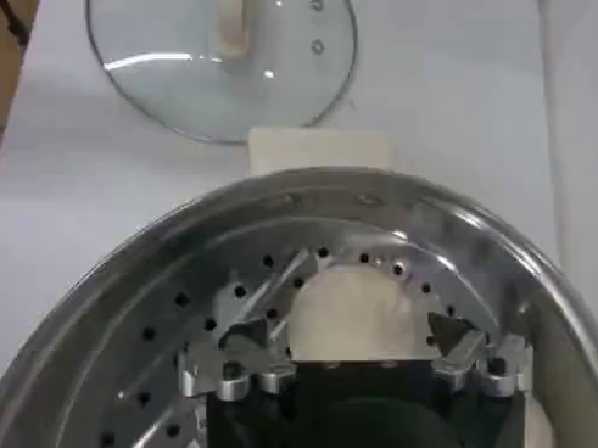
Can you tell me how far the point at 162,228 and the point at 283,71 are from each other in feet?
1.085

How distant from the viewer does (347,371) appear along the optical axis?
129mm

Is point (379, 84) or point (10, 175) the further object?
point (379, 84)

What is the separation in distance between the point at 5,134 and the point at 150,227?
0.319 metres

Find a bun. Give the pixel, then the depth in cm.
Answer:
[351, 314], 23.7 cm

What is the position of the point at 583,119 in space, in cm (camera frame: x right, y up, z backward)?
(35.0, 12.8, -45.8)

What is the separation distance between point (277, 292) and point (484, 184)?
0.326 m

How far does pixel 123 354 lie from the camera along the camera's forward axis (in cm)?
22.1

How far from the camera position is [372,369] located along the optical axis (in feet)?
0.425

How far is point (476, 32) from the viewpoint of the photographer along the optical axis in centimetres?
51.2

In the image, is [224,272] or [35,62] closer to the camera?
[224,272]

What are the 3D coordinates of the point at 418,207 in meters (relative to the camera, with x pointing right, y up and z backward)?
(0.063, 0.009, -0.204)

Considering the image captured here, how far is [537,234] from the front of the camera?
44.8 cm

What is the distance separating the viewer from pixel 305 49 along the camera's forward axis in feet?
1.510

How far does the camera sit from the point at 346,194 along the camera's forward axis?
20.5 cm

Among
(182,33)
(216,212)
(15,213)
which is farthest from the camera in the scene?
(182,33)

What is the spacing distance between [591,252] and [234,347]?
0.448m

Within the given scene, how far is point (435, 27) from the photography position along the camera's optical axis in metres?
0.503
